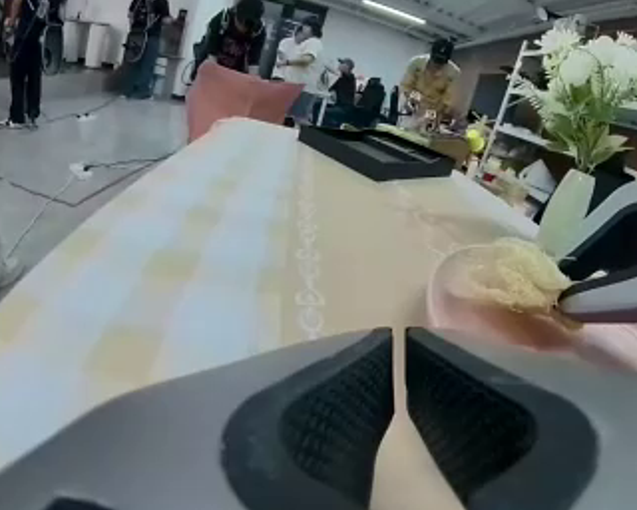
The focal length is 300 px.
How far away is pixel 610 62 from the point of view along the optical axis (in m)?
0.168

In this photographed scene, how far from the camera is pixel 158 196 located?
10.76 inches

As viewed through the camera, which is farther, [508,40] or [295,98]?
[508,40]

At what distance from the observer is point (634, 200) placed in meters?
0.127

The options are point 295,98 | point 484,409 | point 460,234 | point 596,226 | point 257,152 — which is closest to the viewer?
point 484,409

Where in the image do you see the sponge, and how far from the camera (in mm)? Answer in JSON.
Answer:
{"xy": [512, 271], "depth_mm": 171}

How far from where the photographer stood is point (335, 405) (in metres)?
0.081

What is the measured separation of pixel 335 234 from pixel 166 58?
5.222 meters

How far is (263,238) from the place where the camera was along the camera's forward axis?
0.848 ft

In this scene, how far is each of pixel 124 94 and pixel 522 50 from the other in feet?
17.324

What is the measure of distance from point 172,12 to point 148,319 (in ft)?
17.805

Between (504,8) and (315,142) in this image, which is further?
(504,8)

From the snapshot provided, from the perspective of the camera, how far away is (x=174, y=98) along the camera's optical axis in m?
4.337

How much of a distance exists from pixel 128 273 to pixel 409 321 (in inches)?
7.17

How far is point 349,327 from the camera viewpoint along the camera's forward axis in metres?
0.190

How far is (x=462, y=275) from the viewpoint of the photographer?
0.228 m

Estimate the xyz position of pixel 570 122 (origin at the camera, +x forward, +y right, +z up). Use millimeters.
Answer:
(257, 303, 150)

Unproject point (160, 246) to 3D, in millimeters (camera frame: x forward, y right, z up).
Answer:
(217, -114, 3)
